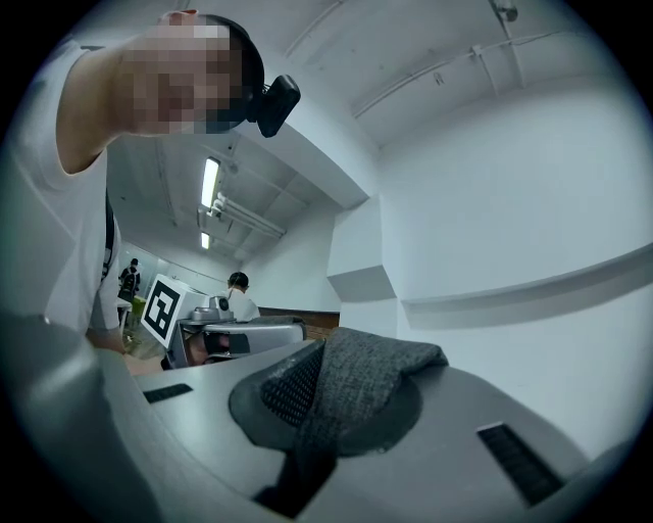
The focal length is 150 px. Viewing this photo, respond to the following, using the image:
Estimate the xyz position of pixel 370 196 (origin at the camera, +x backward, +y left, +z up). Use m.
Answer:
(-1.027, -0.304, 0.470)

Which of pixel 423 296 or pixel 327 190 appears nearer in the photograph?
pixel 423 296

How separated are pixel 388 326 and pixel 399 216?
0.734m

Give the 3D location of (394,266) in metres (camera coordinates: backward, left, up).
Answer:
(-0.817, -0.368, -0.019)

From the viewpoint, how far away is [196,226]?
350.8 cm

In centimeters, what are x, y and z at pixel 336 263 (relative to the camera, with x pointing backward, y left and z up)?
(-102.0, -5.4, -0.3)

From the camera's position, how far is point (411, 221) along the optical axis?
0.915m

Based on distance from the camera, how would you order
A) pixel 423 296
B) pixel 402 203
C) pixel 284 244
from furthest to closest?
1. pixel 284 244
2. pixel 402 203
3. pixel 423 296

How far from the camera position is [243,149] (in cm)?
175.0

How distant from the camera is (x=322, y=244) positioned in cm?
167.2

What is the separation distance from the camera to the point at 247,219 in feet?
8.341

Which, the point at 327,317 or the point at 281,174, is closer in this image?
the point at 327,317

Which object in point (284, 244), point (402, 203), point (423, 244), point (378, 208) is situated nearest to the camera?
point (423, 244)

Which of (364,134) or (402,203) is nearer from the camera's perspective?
(402,203)

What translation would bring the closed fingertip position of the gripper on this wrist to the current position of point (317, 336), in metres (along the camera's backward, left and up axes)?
(-1.282, 0.091, -0.654)

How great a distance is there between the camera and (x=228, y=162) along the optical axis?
187.5cm

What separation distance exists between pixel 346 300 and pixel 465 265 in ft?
2.419

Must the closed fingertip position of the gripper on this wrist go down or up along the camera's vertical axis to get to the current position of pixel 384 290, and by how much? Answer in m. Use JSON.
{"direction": "down", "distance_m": 0.099}

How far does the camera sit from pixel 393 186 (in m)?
1.156

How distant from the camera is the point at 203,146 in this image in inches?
64.15

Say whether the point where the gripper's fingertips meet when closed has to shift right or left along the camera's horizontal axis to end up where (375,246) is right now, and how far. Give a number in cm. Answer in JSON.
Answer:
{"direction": "right", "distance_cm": 26.9}

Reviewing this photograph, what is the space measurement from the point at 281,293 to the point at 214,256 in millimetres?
4400

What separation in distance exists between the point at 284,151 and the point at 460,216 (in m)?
1.086

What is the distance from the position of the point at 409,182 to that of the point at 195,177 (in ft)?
11.365

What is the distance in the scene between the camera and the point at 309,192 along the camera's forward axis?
2.328 m

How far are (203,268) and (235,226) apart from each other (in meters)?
2.562

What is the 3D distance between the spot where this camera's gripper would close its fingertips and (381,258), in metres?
0.715
